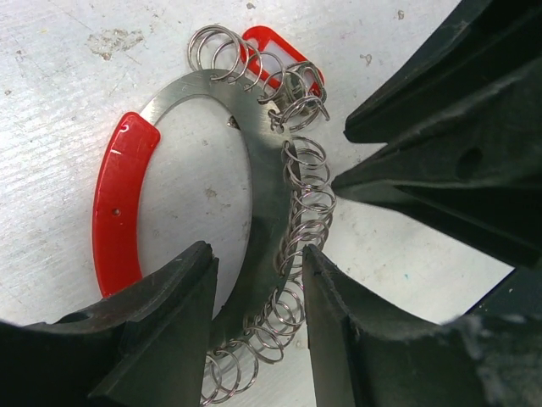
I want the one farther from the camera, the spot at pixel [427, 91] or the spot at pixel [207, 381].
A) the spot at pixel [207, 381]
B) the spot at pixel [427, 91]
A
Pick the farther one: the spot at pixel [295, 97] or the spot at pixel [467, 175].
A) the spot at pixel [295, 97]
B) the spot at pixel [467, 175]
A
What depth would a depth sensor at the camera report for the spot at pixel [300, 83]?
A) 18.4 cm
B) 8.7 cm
A
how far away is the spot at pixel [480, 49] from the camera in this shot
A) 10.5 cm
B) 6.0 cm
A
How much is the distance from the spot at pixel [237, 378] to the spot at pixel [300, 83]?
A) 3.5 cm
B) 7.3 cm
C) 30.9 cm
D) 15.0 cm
D
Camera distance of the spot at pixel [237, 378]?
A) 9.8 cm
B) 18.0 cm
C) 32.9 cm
B
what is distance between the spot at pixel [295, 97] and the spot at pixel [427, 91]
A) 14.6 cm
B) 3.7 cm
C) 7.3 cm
C
